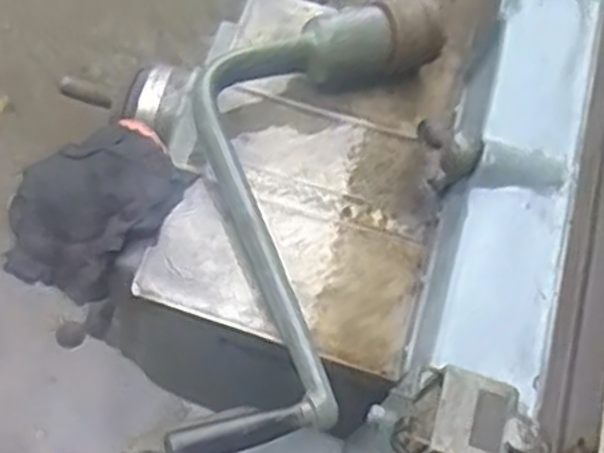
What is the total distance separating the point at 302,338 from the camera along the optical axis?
0.570 meters

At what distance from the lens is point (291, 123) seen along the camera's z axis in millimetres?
732

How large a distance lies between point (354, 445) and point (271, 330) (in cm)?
13.0

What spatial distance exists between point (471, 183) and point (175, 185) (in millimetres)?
206

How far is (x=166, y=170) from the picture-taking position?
2.158 feet

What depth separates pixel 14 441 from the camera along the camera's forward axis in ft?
4.867

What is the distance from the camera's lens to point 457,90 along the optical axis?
2.496 feet

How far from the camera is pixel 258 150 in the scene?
2.319 ft

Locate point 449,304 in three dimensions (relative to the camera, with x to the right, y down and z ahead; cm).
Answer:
(9.1, 5.3, 59.2)

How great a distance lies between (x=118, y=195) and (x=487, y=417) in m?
0.306

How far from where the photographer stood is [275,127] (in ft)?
2.392

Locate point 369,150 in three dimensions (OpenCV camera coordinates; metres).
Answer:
(0.048, -0.059, 0.722)

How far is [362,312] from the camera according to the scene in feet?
2.046

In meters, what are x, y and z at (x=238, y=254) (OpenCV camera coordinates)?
(-0.048, 0.021, 0.619)

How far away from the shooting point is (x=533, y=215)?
599 millimetres
